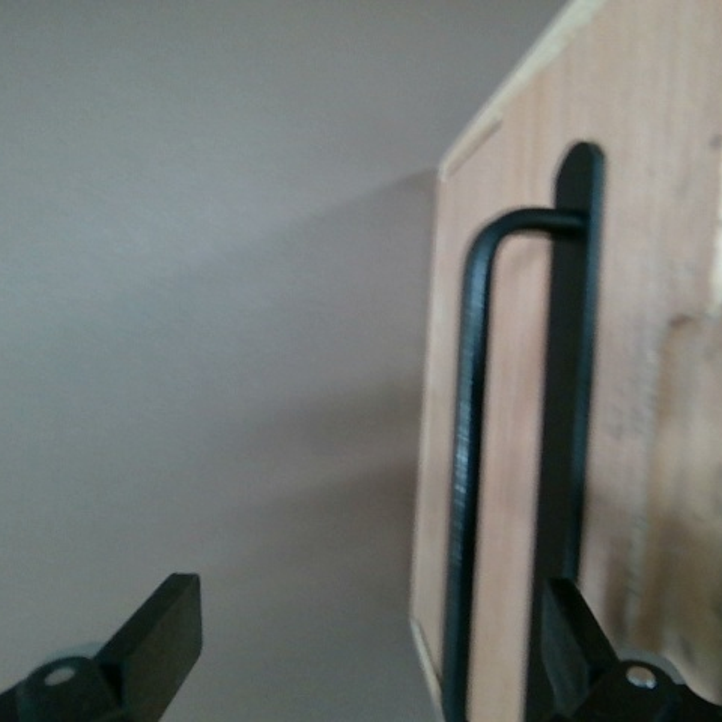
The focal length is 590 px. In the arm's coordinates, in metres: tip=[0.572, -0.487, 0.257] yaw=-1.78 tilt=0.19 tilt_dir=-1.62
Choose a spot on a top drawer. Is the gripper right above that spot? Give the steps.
Top drawer: at (655, 452)
Spot straight below the gripper: (322, 396)
Error right in the picture ~ 0.069 m
Error up in the picture ~ 0.033 m, after correcting for the viewing angle (in raw pixels, the point is below the landing spot)
Picture right, in the arm's axes = (cos(yaw), sin(yaw)) = (cos(-1.78), sin(-1.78)) = (-0.208, -0.978)
Picture up, in the arm's axes = (-sin(yaw), cos(yaw)) = (0.978, -0.208)
Move = error right * picture right + error up * picture up = 0.069 * (-0.208, -0.978) + 0.033 * (0.978, -0.208) = (0.018, -0.074) m
Target = tip + move = (0.572, -0.487) + (0.018, -0.074) = (0.590, -0.561) m
Length of the move = sqrt(0.018**2 + (-0.074)**2) = 0.076 m
Lined up (within 0.02 m)? 0.076 >= 0.02, so no
